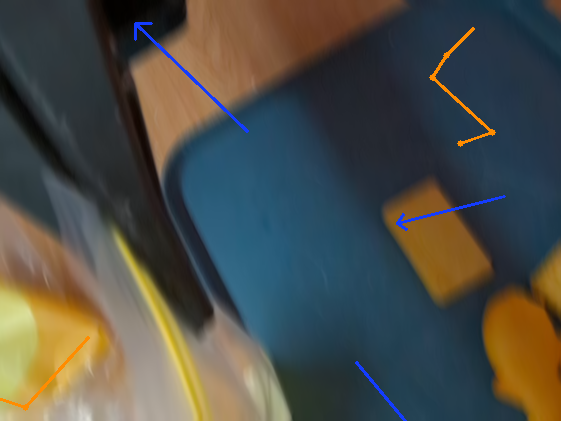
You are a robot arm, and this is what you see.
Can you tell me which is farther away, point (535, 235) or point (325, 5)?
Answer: Point (325, 5)
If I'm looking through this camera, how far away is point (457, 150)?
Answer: Approximately 28.6cm
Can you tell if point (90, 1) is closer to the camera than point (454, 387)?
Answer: Yes
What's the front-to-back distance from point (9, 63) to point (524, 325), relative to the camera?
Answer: Approximately 15.1cm
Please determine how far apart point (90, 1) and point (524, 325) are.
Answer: Approximately 23.3cm
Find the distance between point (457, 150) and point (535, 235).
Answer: Approximately 6.2cm
